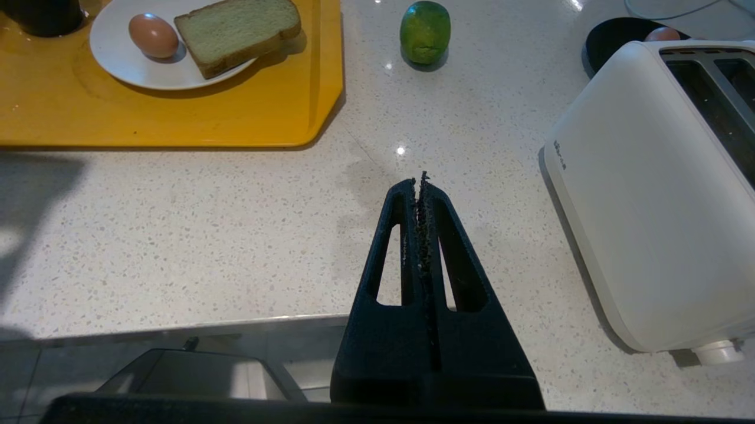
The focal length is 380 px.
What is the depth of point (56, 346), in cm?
30.0
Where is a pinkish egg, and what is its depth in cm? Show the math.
Location: (153, 35)
Opposite edges: (140, 49), (167, 22)
Span in pixels = sqrt((167 - 140)^2 + (49 - 22)^2) = 38 px
Real span ≈ 4.2 cm
Depth = focal length * real span / span in pixels = 380 * 4.2 / 38 = 42.0 cm
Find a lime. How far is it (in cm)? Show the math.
Location: (424, 32)
Opposite edges: (399, 33), (450, 33)
Span in pixels = 450 - 399 = 51 px
Real span ≈ 6.1 cm
Depth = focal length * real span / span in pixels = 380 * 6.1 / 51 = 45.5 cm
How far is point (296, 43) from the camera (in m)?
0.48
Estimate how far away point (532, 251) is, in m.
0.37
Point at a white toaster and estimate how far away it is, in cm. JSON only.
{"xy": [655, 194], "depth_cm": 27.5}
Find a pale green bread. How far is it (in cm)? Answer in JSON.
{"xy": [239, 32], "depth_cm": 43.0}
